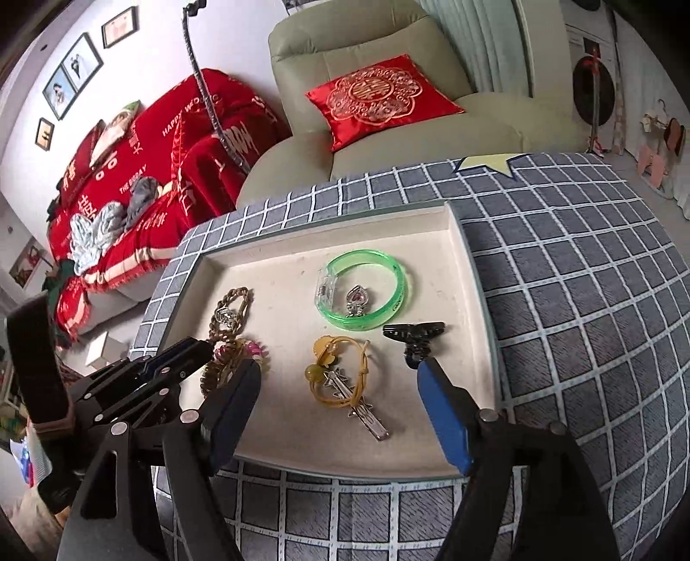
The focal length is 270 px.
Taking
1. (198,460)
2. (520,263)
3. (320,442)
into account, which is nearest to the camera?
(198,460)

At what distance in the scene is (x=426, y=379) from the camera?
0.339 ft

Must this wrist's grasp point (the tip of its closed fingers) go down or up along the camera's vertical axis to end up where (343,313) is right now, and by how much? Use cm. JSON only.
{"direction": "up", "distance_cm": 2.2}

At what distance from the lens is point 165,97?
921mm

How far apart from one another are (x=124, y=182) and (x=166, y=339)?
5.513 feet

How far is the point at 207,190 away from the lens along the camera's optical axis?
733 mm

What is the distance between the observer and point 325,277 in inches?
8.92

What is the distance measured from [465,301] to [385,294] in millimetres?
66

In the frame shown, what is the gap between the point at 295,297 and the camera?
0.244 meters

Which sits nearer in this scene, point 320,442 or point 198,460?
point 198,460

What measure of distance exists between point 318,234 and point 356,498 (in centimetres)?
23.0

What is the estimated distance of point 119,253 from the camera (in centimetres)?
96.0

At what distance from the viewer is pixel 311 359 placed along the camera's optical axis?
201mm

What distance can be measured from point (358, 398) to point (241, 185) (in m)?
0.780

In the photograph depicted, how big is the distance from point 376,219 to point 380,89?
0.688 metres

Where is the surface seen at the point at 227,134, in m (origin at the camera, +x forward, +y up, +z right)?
(0.804, 0.604, -0.414)

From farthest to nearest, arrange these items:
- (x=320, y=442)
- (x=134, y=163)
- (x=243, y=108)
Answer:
(x=134, y=163), (x=243, y=108), (x=320, y=442)

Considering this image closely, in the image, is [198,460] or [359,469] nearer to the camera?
[198,460]

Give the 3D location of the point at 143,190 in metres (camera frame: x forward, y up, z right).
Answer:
(1.097, 0.582, -1.079)

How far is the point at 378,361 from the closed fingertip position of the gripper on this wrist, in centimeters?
6.1

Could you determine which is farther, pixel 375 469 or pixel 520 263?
pixel 520 263

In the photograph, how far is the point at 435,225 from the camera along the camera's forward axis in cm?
23.1

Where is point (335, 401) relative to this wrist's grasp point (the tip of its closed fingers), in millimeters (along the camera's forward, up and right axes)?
(41, -36, -3)

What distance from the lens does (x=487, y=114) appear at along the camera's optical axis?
525 millimetres

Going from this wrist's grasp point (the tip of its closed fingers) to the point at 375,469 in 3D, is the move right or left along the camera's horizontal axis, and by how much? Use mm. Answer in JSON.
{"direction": "right", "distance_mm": 22}

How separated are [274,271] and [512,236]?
245 mm

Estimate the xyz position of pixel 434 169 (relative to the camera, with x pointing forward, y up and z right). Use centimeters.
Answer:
(30.4, 16.5, 12.7)
